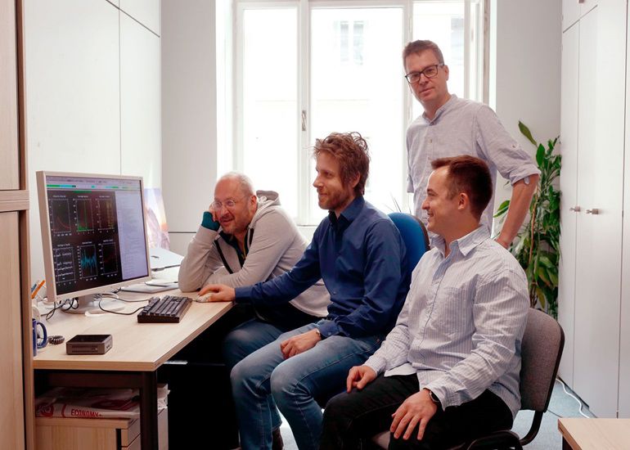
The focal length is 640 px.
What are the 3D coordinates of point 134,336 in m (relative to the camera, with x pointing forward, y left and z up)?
(1.92, 0.54, -0.34)

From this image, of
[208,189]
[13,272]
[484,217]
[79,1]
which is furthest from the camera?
[208,189]

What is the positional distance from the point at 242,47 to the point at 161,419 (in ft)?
11.2

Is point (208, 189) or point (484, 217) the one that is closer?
point (484, 217)

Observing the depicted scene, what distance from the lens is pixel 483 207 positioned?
72.3 inches

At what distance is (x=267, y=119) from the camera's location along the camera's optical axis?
15.8ft

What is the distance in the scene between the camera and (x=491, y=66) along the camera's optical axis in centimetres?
438

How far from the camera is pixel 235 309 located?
281 cm

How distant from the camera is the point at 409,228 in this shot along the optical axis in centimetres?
234

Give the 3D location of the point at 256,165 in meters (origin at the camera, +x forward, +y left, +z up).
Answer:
(4.84, 0.44, 0.45)

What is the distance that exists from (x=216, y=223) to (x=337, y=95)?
2.31 metres

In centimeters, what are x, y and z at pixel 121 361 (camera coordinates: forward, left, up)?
(166, 50, -35)

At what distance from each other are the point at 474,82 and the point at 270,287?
2.85m

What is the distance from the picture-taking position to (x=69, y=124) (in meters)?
3.02

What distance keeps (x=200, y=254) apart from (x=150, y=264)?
8.4 inches

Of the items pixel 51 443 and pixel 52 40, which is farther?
pixel 52 40

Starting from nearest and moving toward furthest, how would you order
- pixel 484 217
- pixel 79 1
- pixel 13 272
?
pixel 13 272 < pixel 484 217 < pixel 79 1

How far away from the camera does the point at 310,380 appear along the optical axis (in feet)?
6.67

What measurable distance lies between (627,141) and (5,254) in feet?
8.15

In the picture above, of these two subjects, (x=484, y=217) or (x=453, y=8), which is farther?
(x=453, y=8)

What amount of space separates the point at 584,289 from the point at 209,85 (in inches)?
108

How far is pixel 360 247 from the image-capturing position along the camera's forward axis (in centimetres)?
222

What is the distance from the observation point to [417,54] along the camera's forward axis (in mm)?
2600
